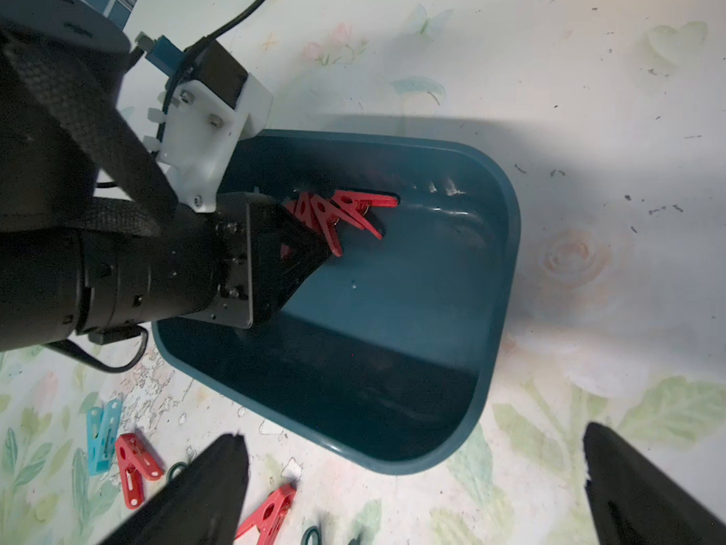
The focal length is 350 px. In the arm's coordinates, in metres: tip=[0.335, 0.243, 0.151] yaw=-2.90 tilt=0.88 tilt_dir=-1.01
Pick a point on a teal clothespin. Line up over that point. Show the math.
Teal clothespin: pixel (101, 418)
Spot straight below the gripper: (464, 420)
Gap right in the picture ≈ -0.360 m
Gap up in the picture ≈ -0.016 m
Picture right, in the arm's axes = (cos(yaw), sin(yaw)) = (cos(-2.90), sin(-2.90)) = (-0.971, -0.239)
Picture up, in the arm's axes = (-sin(yaw), cos(yaw)) = (0.239, -0.971)
Move = gap right * picture right + gap up * picture up = -0.360 * (-0.971, -0.239) + (-0.016) * (0.239, -0.971) = (0.346, 0.102) m
New position = tip + move = (0.335, 0.243) + (0.346, 0.102) = (0.681, 0.345) m
Distance to move = sqrt(0.346^2 + 0.102^2) = 0.361 m
Lined up before moving (within 0.02 m)? 0.361 >= 0.02, so no
